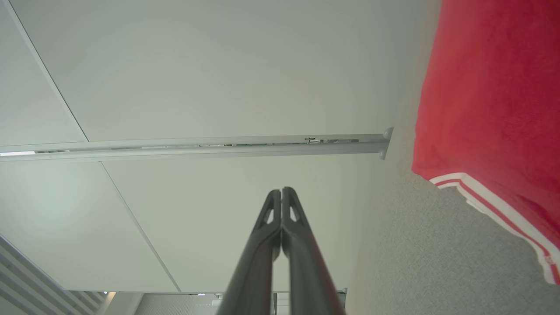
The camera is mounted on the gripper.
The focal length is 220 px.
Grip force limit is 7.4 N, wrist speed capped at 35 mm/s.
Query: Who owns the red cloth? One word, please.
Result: Unknown
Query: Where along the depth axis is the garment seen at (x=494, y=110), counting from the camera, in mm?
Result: 142 millimetres
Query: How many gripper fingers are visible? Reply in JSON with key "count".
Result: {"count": 2}
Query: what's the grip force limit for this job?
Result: 7.4 N
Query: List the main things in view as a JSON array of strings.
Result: ["red fabric item with white striped edge", "gripper fingers", "grey speckled surface", "white panels", "metal rail"]
